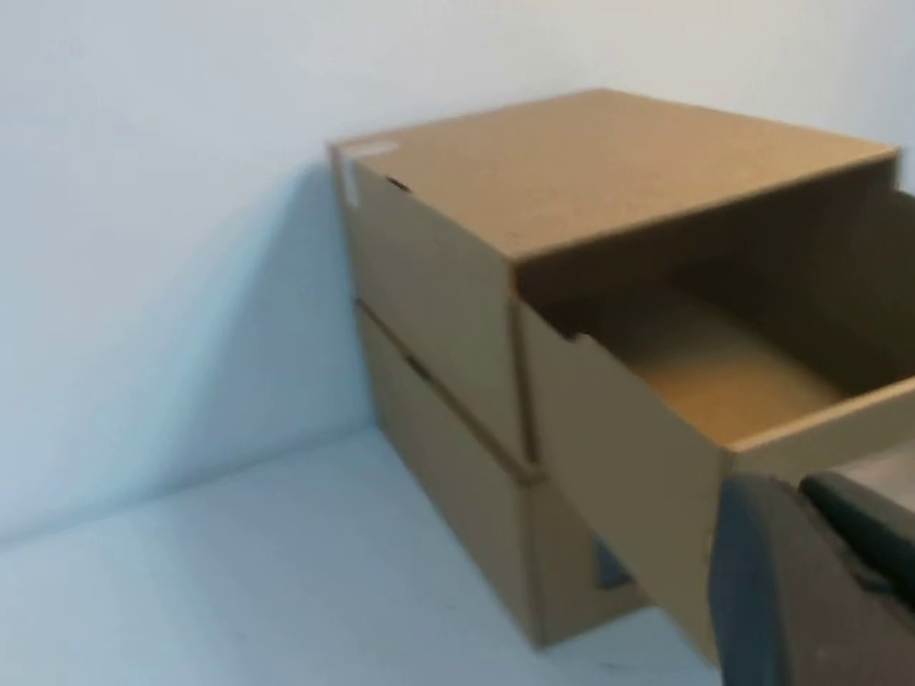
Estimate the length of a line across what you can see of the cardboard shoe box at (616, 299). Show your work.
True span ≈ 29.4 cm
Edges: (488, 438), (780, 124)
Span in the image = √((780 - 488)² + (438 - 124)²) = 429 px
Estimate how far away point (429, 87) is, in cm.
72.6
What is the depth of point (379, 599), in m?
0.625
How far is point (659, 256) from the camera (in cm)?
67.9
